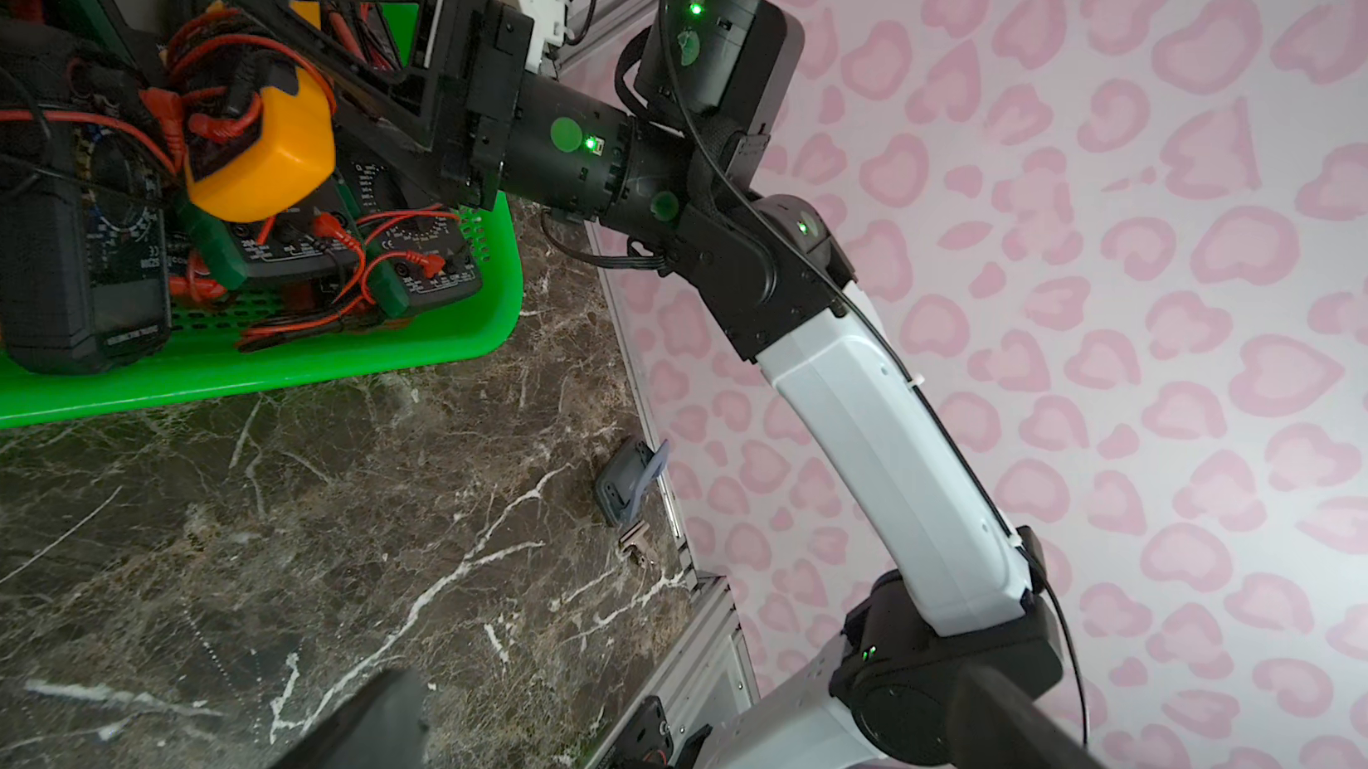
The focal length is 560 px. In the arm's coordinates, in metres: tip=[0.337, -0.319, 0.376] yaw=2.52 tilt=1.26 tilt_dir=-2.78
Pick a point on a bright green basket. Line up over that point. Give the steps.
Bright green basket: pixel (437, 338)
Where the gripper would land: (28, 683)
Error right in the image ≈ 0.101 m
Error up in the image ≈ 0.193 m
Image right, in the arm's axes = (cos(yaw), sin(yaw)) = (cos(2.52), sin(2.52)) = (-0.813, 0.582)
Image up, in the arm's axes = (-sin(yaw), cos(yaw)) = (-0.582, -0.813)
Move = error right · image right + error up · image up = 0.101 · (-0.813, 0.582) + 0.193 · (-0.582, -0.813) = (-0.194, -0.098) m
New position = tip + move = (0.337, -0.319) + (-0.194, -0.098) = (0.143, -0.417) m
Length of the move = √((-0.194)² + (-0.098)²) = 0.217 m
Lined up already (within 0.02 m)? 0.217 ≥ 0.02, so no
